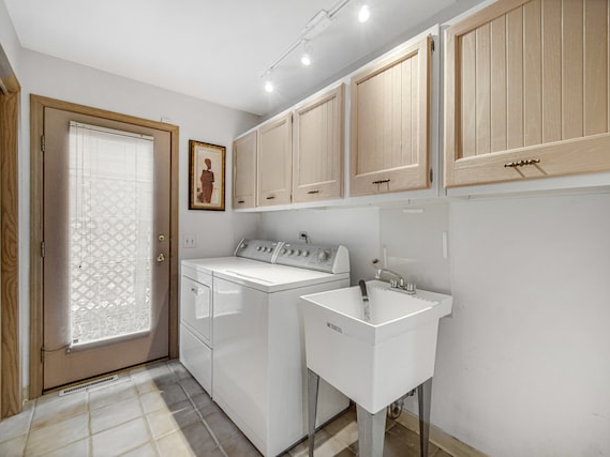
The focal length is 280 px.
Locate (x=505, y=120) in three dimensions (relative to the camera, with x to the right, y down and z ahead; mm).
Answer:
(722, -389, 993)

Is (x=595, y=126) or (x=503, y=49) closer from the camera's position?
(x=595, y=126)

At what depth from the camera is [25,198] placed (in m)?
1.97

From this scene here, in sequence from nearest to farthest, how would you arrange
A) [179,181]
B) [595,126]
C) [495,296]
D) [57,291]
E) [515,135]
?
1. [595,126]
2. [515,135]
3. [495,296]
4. [57,291]
5. [179,181]

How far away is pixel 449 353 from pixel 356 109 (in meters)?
1.43

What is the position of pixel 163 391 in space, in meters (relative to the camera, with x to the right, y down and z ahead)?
(-1.03, 1.19, 2.10)

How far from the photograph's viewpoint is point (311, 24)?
1636mm

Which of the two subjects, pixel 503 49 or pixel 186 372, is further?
pixel 186 372

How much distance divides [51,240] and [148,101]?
131cm

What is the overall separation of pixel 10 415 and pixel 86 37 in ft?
7.99

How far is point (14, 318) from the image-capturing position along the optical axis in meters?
1.85

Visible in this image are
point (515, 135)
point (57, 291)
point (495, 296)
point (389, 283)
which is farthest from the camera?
point (57, 291)

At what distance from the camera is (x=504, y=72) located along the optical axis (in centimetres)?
100

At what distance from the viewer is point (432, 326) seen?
132 centimetres

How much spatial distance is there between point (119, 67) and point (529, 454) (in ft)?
11.3

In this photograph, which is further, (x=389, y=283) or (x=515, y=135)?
(x=389, y=283)

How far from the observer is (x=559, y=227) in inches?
45.5

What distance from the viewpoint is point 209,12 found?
159 centimetres

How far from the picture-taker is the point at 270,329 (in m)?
1.46

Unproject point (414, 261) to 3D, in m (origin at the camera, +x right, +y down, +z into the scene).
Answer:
(0.65, 0.20, 1.66)

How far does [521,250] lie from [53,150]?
2968 millimetres

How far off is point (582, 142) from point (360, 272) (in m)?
1.35

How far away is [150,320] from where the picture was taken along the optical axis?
2447mm
